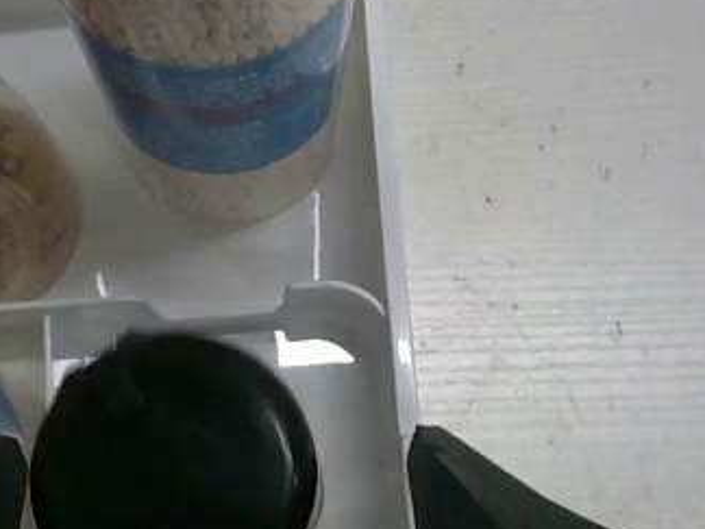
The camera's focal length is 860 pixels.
In camera coordinates, the point at column 94, row 236 has a depth of 23.3 cm.
The camera sees the point at column 310, row 253 at a depth of 23.6 cm.
The point at column 666, row 318 is at a depth of 24.2 cm.
Of the two, the point at column 431, row 279 and the point at column 101, row 382, the farther is the point at column 431, row 279.
The point at column 693, row 382 sits 23.7 cm from the camera.
Measured point to point, the point at column 666, row 318 and the point at column 693, row 382 are 1.8 cm apart.
The distance separating the point at column 94, row 236 and the point at column 310, row 253 is roughly 6.0 cm.
From the lens, the point at column 462, row 366 is about 23.3 cm away.
